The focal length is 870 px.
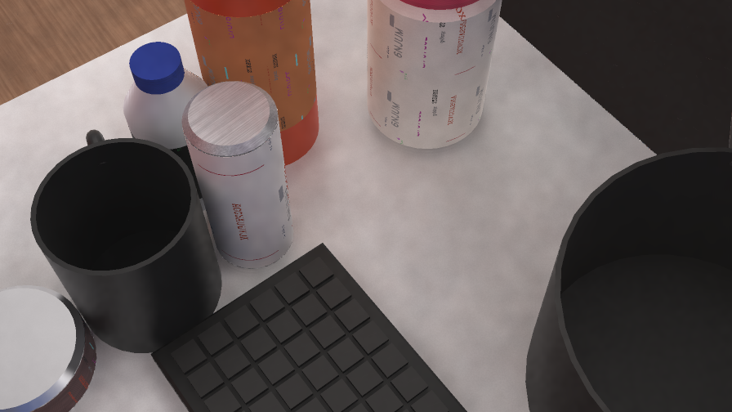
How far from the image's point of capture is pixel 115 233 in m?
0.58

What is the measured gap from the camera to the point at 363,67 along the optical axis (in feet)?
2.22

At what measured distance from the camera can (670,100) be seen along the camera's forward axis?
2.598 ft

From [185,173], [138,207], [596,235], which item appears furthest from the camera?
[138,207]

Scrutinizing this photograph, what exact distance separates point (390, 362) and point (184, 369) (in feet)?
0.41

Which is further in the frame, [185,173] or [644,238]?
[644,238]

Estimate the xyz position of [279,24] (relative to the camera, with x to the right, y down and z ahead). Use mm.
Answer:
(-51, -106, 512)

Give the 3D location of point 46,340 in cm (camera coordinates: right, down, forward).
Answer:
(-18.8, 7.9, 51.4)

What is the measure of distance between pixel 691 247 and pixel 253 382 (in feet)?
0.97

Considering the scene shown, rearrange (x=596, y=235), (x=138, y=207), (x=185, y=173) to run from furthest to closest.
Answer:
(x=138, y=207) → (x=596, y=235) → (x=185, y=173)

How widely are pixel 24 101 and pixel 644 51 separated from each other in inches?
20.80

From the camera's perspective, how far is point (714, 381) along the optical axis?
53.3cm

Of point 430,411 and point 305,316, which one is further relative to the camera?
point 305,316

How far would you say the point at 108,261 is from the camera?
57.8 cm

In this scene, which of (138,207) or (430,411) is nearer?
(430,411)

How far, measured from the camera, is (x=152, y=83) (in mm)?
508

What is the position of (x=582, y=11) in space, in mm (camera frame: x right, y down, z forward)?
(206, -184, 829)

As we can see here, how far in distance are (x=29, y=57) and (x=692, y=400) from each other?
1.63 metres

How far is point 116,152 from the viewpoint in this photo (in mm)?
516

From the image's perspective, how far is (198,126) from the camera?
0.47 m

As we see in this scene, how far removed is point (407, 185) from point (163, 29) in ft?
0.80

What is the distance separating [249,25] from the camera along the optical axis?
0.50m

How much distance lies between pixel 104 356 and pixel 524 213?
0.29m
